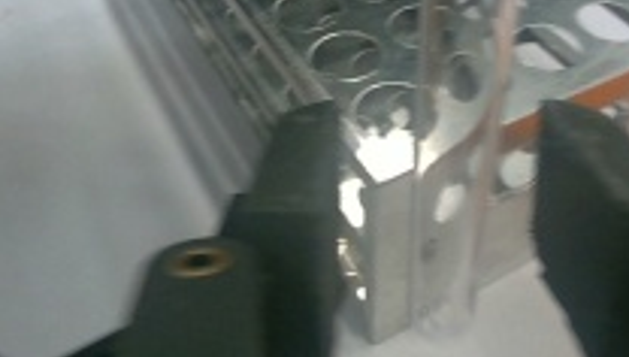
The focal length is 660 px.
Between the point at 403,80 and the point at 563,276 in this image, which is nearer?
the point at 563,276

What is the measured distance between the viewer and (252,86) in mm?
207

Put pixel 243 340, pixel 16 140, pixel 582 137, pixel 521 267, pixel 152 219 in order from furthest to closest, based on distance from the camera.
1. pixel 16 140
2. pixel 152 219
3. pixel 521 267
4. pixel 582 137
5. pixel 243 340

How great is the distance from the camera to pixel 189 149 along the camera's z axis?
9.86 inches

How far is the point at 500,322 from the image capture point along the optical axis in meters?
0.20

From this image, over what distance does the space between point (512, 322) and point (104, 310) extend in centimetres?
12.4

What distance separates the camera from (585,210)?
3.19 inches

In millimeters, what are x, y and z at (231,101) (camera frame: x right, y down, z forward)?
(-32, -31, 266)

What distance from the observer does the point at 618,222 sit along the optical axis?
0.07 metres

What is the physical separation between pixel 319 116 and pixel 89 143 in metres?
0.17

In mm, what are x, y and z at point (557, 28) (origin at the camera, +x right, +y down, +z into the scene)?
(66, -41, 170)

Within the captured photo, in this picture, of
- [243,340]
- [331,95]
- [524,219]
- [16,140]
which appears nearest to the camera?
[243,340]

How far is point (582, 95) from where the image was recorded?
0.510ft

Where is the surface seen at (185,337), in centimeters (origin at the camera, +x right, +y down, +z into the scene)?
(-1.2, 1.5, 6.5)

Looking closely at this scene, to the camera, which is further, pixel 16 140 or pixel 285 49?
pixel 16 140

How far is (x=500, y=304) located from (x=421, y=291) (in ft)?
0.10

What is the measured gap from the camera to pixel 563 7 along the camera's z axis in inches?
6.92

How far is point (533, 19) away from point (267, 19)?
7.3 cm

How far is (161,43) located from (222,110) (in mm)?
53

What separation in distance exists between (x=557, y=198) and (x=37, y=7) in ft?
0.95

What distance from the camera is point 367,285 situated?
0.18 meters

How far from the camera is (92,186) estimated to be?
24.3cm

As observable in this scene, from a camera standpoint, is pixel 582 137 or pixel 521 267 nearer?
pixel 582 137
